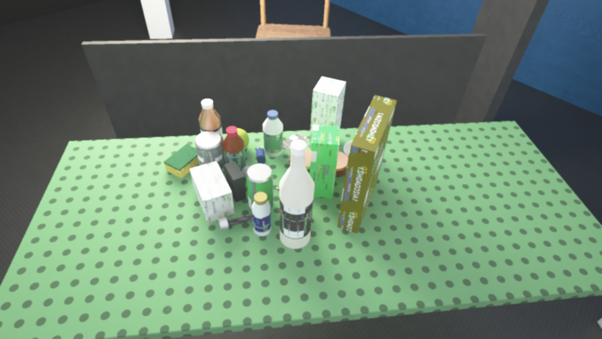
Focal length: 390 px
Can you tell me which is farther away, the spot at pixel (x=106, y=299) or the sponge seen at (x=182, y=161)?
The sponge seen at (x=182, y=161).

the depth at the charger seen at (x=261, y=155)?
113.2 centimetres.

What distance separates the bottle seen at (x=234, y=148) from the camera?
104.8 centimetres.

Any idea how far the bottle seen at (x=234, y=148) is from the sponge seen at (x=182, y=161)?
17.0 centimetres.

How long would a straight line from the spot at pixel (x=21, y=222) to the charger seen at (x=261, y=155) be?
140.8 centimetres.

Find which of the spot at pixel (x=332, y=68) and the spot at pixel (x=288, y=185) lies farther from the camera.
The spot at pixel (x=332, y=68).

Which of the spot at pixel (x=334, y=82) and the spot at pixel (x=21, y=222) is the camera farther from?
The spot at pixel (x=21, y=222).

